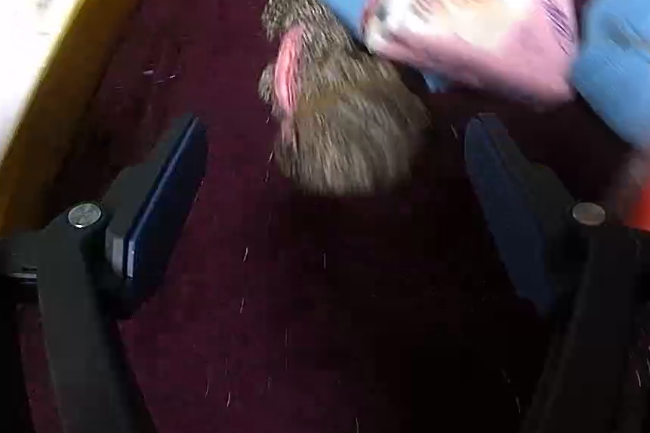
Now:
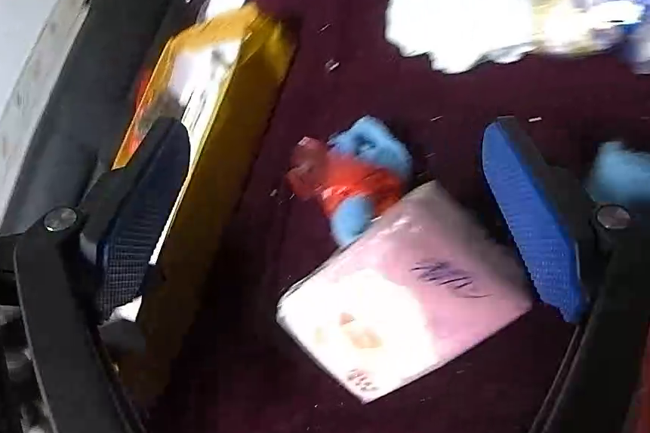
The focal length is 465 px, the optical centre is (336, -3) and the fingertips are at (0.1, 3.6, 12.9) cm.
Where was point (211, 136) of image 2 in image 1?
[84, 9]
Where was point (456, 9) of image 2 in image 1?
out of view
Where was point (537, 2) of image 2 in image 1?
out of view
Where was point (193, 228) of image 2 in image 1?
[51, 110]
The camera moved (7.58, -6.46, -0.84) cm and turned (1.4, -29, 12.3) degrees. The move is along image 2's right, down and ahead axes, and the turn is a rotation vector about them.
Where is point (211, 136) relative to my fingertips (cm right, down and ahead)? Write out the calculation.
Same point in image 1: (84, 9)
Lens distortion: too large to triangulate
Estimated depth ≈ 29.5 cm
Right of the camera ≈ -8.4 cm
Down from the camera ≈ 9.3 cm
From the fingertips = (right, down, depth) − fingertips = (-8.4, 9.3, 29.5) − (0.1, 3.6, 12.9) = (-8.5, 5.7, 16.6) cm
Between the fingers? no
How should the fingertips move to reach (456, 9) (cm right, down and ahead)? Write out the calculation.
Same point in image 1: out of view, so can't triangulate
Estimated depth ≈ 20.1 cm
Right of the camera = (x − centre x) × depth ÷ focal length = (456 − 336) × 20.1 ÷ 465 = 5.2 cm
Down from the camera = (y − centre y) × depth ÷ focal length = (9 − (-3)) × 20.1 ÷ 465 = 0.5 cm
From the fingertips = (right, down, depth) − fingertips = (5.2, 0.5, 20.1) − (0.1, 3.6, 12.9) = (5.1, -3.1, 7.2) cm
Between the fingers? no
